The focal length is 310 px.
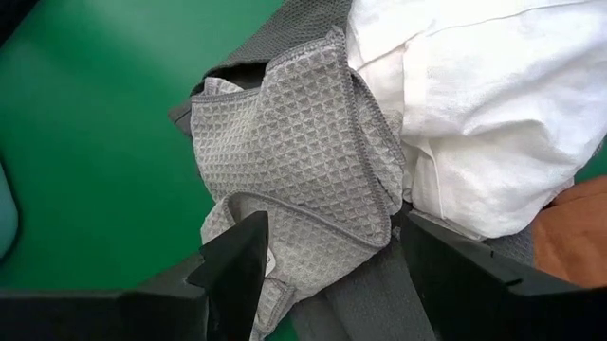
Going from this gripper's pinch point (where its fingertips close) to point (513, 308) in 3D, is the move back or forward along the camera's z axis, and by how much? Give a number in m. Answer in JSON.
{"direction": "back", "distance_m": 0.052}

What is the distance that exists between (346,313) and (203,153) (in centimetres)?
16.0

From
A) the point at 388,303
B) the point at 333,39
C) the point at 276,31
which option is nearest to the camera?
the point at 333,39

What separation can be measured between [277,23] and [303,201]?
0.169m

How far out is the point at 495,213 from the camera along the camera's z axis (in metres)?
0.176

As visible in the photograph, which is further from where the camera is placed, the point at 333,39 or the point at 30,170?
the point at 30,170

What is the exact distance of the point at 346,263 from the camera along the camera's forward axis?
7.76 inches

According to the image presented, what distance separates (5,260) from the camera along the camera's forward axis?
342 millimetres

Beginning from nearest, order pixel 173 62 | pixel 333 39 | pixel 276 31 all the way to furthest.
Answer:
pixel 333 39, pixel 276 31, pixel 173 62

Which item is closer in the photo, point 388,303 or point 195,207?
point 388,303

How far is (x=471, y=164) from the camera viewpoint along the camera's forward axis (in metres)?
0.176

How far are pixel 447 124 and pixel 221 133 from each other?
0.158 meters

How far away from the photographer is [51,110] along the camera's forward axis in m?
0.383

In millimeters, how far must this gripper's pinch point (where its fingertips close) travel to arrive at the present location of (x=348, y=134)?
78

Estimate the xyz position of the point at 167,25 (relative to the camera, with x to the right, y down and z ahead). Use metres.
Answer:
(-0.161, -0.171, 0.354)

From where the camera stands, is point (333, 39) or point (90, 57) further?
point (90, 57)

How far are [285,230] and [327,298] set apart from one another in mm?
63

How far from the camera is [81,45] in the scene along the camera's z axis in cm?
39.6

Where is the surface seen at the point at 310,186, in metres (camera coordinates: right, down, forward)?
(0.002, 0.008, 0.189)

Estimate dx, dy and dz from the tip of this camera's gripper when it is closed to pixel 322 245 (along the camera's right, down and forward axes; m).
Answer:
(0.000, 0.029, 0.090)

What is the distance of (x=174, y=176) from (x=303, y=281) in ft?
0.553

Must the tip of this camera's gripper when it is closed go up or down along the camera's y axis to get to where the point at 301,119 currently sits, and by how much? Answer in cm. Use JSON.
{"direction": "up", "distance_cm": 5.0}

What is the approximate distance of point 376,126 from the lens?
0.171 meters

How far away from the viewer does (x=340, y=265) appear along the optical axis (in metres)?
0.199

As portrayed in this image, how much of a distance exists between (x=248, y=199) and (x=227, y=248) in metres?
0.137

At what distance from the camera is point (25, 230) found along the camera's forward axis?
34.5 centimetres

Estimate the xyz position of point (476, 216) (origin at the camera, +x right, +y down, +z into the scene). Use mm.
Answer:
(98, 25, 177)
